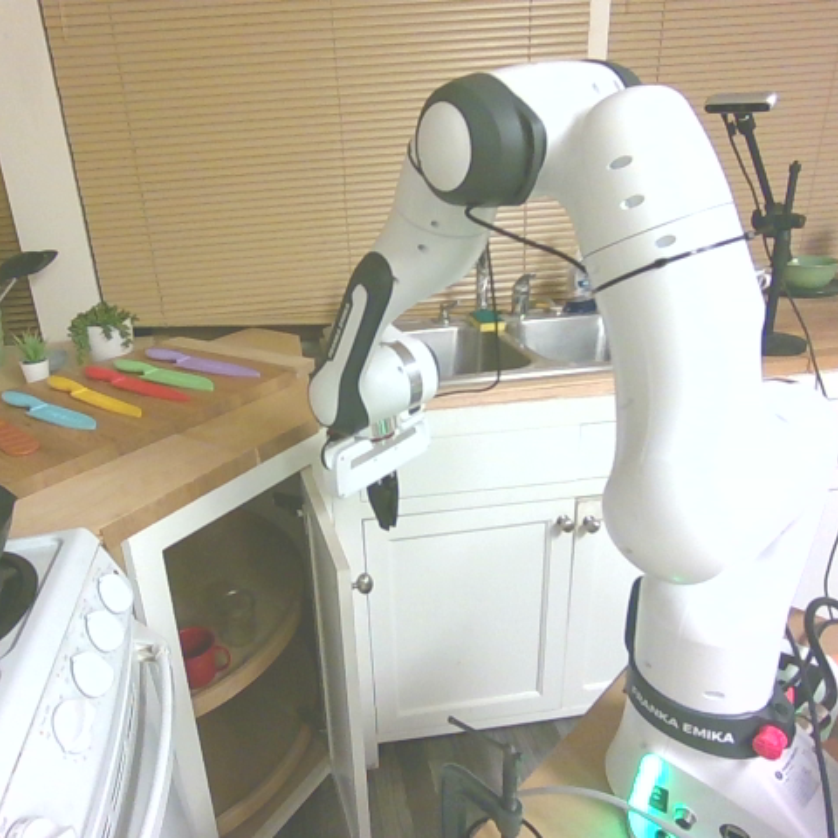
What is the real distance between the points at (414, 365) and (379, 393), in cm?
6.5
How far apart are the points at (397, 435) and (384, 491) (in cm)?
8.9
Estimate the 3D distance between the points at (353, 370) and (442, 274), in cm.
15.4
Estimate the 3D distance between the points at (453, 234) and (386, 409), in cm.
25.2
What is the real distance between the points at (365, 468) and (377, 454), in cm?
3.0
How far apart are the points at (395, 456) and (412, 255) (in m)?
0.401
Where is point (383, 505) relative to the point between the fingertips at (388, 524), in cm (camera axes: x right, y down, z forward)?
-1.1, -3.5, -3.3
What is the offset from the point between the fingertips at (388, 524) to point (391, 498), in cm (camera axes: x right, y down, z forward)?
0.4, -4.4, -2.3
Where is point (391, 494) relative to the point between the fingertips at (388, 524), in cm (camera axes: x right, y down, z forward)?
0.4, -5.0, -2.4
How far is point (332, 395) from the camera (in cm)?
84.8
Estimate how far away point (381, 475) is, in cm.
104.6
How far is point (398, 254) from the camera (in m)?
0.734
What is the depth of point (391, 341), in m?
0.911
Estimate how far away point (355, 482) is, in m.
1.011
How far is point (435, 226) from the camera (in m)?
0.696
